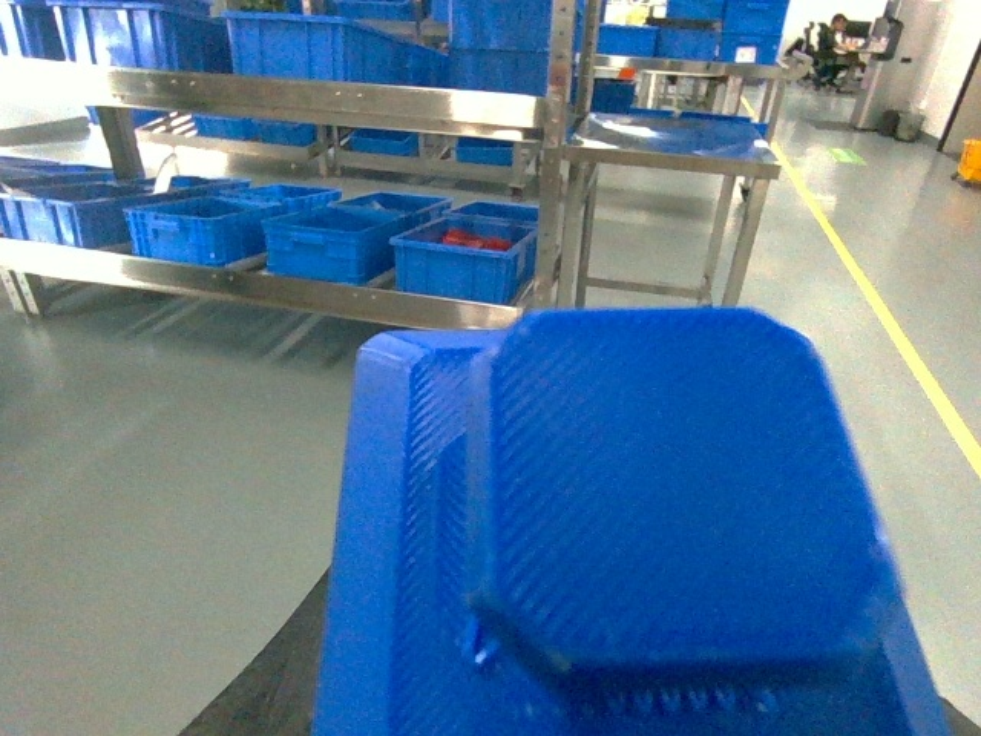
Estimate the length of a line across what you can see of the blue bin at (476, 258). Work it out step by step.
Actual size ≈ 37.7 cm
Opposite edges: (396, 248), (527, 265)
Size in pixels = √((527 − 396)² + (265 − 248)²) = 132 px
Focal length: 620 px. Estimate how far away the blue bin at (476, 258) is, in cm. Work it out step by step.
Distance from the camera = focal length × actual size / size in pixels = 620 × 37.7 / 132 = 177.1 cm
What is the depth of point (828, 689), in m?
0.060
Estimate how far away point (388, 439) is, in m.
0.084
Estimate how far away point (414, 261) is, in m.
1.749
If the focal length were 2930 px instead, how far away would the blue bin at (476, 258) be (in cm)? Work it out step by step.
Distance from the camera = focal length × actual size / size in pixels = 2930 × 37.7 / 132 = 836.8 cm
